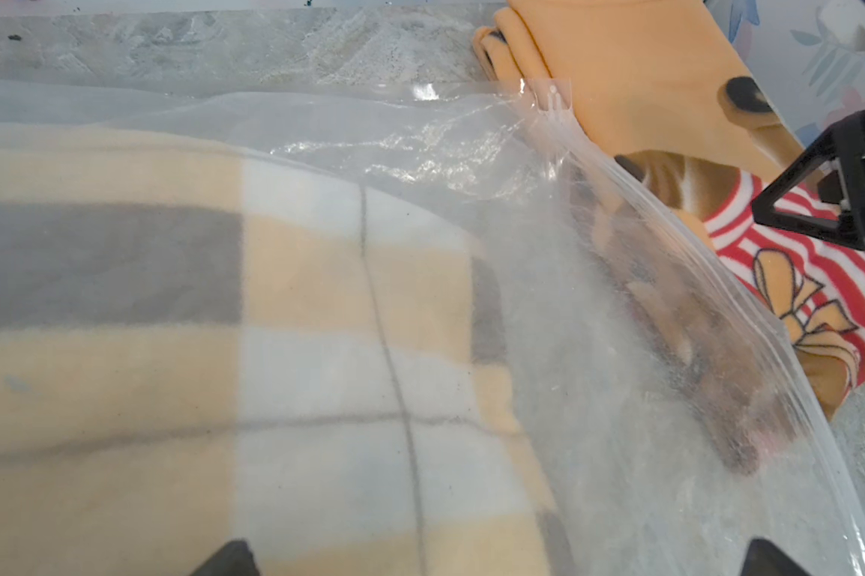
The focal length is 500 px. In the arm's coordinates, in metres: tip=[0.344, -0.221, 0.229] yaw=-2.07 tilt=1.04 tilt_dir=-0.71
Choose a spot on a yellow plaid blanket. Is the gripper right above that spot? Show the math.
Yellow plaid blanket: pixel (134, 345)
Where the gripper would land: (419, 571)
Error right in the image ≈ -0.096 m
Error up in the image ≈ 0.056 m
Image right, in the arm's axes = (cos(yaw), sin(yaw)) = (cos(-2.07), sin(-2.07)) = (-0.479, -0.878)
Image up, in the arm's axes = (-sin(yaw), cos(yaw)) = (0.878, -0.479)
Move = error right * image right + error up * image up = -0.096 * (-0.479, -0.878) + 0.056 * (0.878, -0.479) = (0.095, 0.057) m
Goal = tip + move = (0.344, -0.221) + (0.095, 0.057) = (0.439, -0.164) m
Length of the move = sqrt(0.095^2 + 0.057^2) = 0.111 m
Lined up (within 0.02 m)? 0.111 >= 0.02, so no
